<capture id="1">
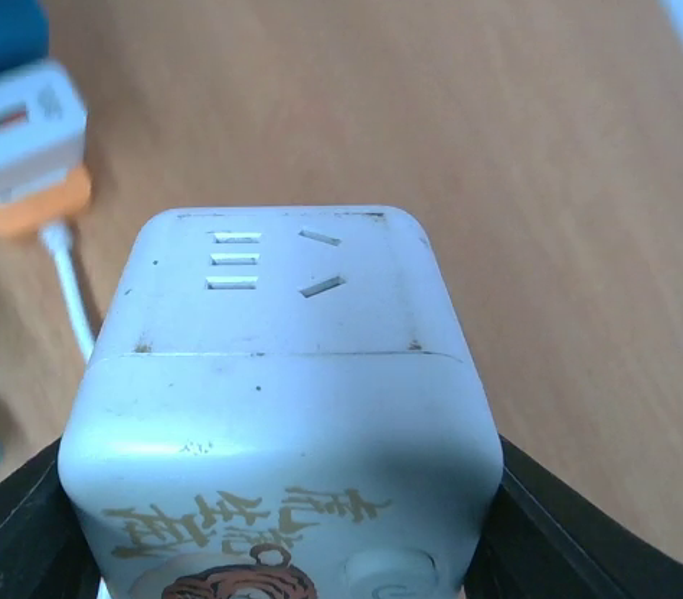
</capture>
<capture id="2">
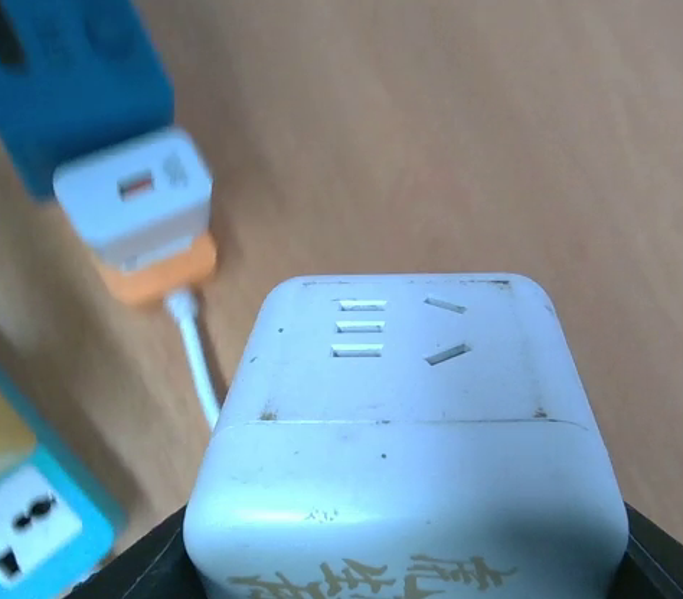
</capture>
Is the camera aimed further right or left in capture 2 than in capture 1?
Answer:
left
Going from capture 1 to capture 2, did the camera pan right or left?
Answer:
left
